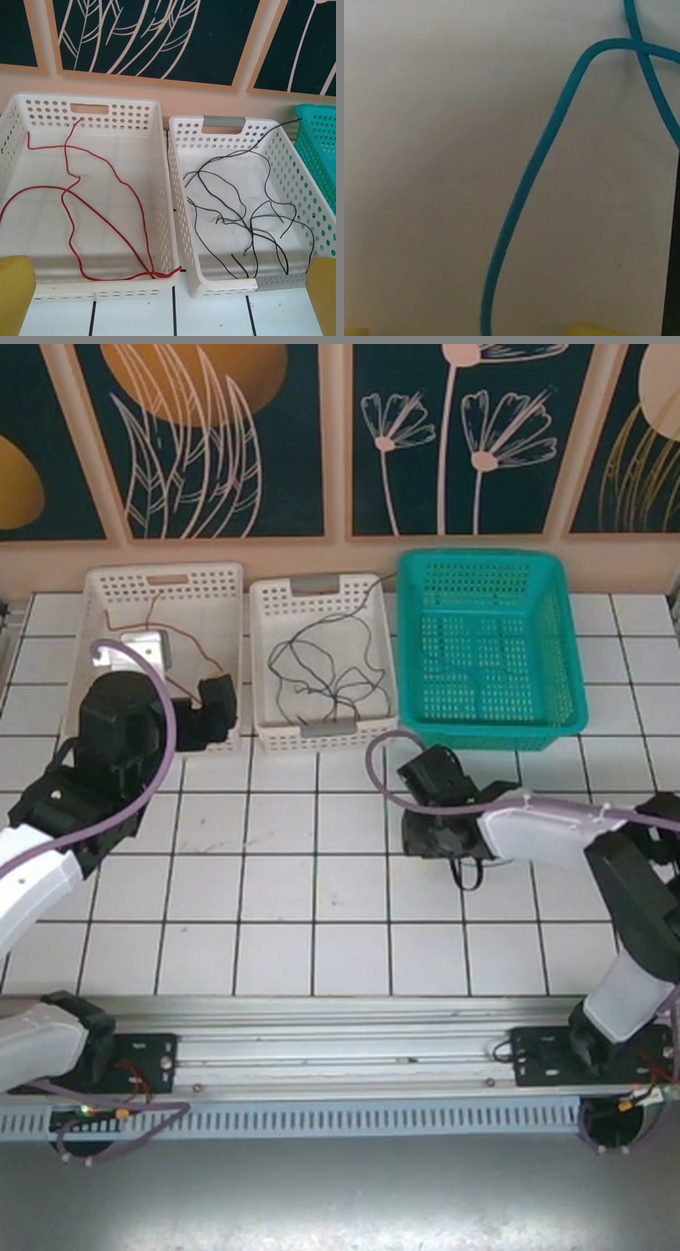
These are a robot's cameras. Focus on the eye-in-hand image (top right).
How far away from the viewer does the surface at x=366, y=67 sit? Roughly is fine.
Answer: 9cm
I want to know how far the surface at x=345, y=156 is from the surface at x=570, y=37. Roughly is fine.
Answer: 5cm
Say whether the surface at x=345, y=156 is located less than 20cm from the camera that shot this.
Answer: Yes
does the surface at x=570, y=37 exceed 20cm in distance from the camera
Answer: No
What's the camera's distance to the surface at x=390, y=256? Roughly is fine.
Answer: 9cm
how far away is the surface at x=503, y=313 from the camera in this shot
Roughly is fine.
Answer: 10cm
